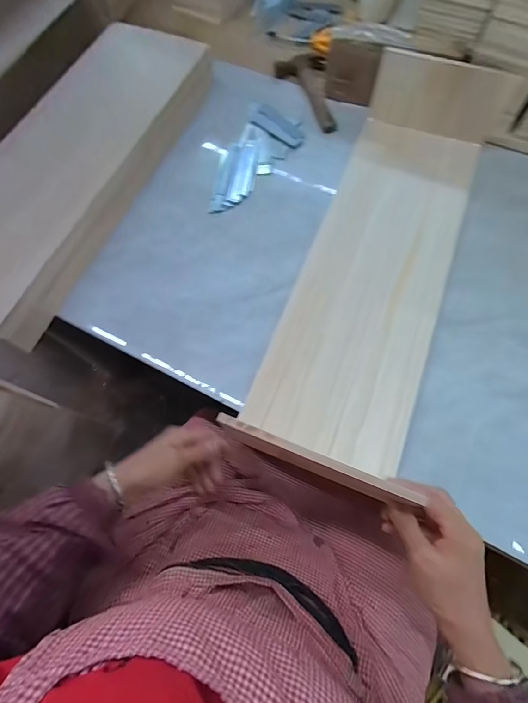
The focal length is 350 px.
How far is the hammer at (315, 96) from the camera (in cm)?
64.2
